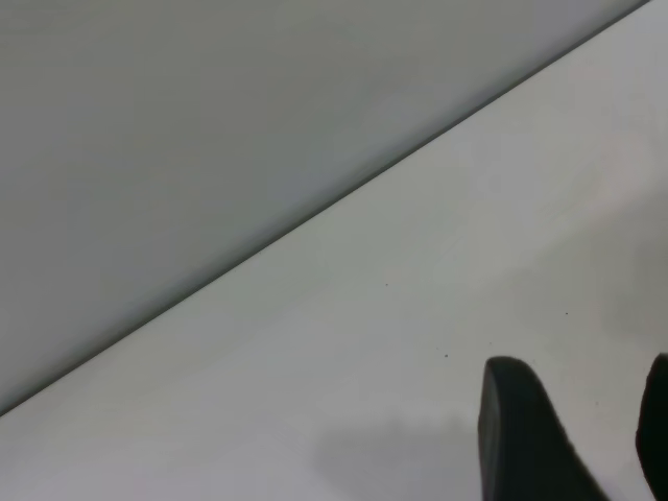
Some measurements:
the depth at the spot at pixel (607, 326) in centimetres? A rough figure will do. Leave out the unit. 37
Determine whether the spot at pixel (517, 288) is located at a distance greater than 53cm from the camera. no
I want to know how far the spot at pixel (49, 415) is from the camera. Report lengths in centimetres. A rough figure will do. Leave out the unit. 41
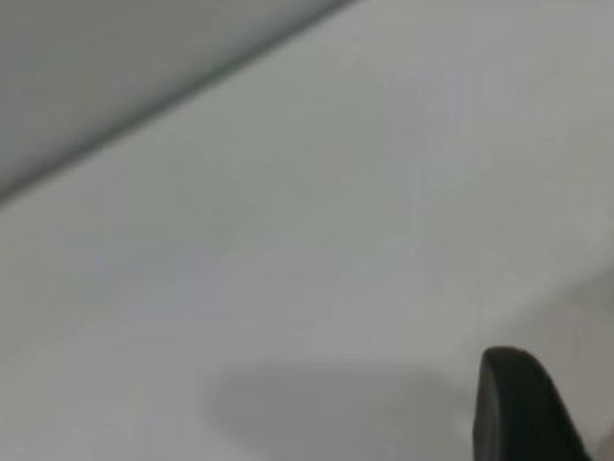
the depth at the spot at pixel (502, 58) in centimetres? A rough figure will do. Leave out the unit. 38
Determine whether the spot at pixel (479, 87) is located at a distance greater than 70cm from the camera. no
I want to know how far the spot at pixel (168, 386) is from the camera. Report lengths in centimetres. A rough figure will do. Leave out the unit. 34
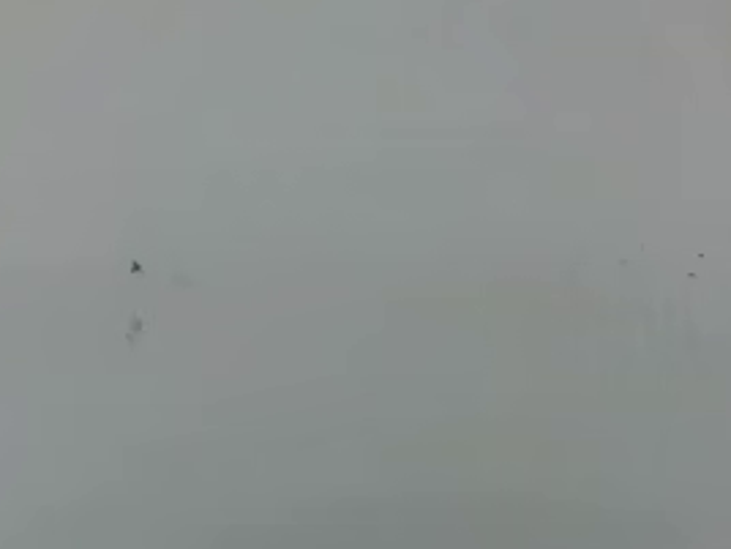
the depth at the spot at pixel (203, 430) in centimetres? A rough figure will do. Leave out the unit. 48
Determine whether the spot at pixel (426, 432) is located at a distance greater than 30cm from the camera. yes
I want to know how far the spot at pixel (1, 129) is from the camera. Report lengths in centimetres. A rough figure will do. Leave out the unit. 53
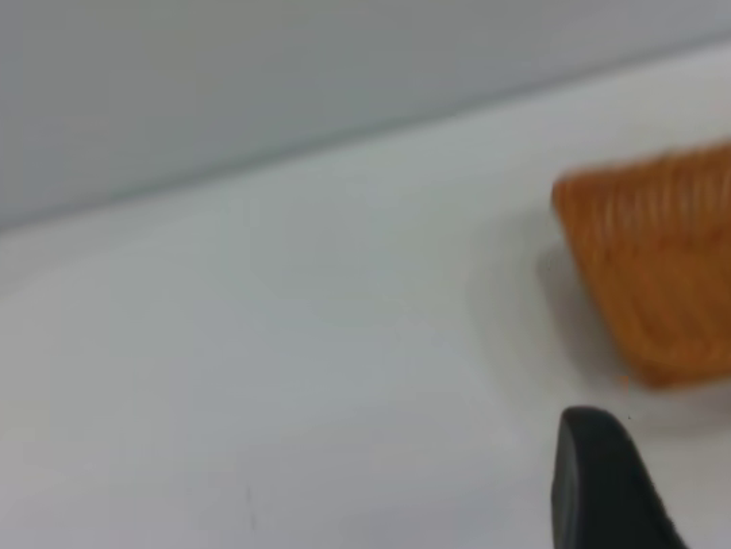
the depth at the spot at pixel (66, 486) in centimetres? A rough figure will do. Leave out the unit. 62
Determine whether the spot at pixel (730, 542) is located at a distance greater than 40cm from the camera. yes
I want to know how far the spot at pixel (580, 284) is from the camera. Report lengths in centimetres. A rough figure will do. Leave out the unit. 69
